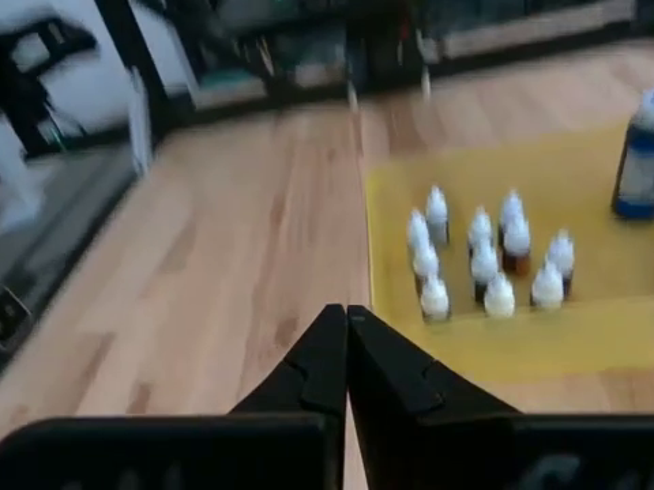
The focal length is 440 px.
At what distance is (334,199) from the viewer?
475mm

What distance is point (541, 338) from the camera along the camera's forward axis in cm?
23.8

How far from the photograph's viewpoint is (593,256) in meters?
0.338

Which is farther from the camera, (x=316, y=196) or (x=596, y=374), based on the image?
(x=316, y=196)

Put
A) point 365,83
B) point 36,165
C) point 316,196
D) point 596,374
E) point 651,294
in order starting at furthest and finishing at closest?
point 36,165
point 365,83
point 316,196
point 651,294
point 596,374

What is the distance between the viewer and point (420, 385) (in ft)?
0.215

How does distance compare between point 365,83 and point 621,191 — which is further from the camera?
point 365,83

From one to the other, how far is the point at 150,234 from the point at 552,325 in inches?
16.47

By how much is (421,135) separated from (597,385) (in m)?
0.357

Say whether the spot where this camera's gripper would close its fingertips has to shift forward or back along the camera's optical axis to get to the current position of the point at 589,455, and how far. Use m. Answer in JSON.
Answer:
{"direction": "back", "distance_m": 0.073}

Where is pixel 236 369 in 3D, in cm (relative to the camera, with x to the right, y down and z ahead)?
(-6.8, 9.2, 32.4)

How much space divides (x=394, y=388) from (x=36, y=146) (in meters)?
0.889

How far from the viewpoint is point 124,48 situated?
0.654m

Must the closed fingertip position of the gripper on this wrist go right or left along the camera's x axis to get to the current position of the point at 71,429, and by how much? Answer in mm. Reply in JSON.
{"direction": "left", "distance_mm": 25}

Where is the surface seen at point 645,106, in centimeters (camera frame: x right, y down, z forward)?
(21.5, -9.4, 30.9)

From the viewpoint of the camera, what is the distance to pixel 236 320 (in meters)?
0.363

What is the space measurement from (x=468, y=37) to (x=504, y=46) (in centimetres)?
8.4

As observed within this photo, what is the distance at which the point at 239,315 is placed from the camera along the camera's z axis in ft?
1.208

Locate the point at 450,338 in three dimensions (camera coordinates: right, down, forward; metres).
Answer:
(0.065, 0.050, 0.239)

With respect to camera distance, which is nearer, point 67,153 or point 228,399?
point 228,399

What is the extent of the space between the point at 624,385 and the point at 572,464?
10.88 inches

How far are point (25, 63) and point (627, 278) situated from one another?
898mm

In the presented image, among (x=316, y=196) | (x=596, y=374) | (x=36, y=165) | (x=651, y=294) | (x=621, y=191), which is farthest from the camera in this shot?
(x=36, y=165)

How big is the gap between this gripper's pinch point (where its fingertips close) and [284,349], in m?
0.231

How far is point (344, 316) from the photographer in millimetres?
97

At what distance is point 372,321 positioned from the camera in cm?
9.3

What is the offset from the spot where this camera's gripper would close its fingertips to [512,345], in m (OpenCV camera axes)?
(0.095, 0.035, 0.134)
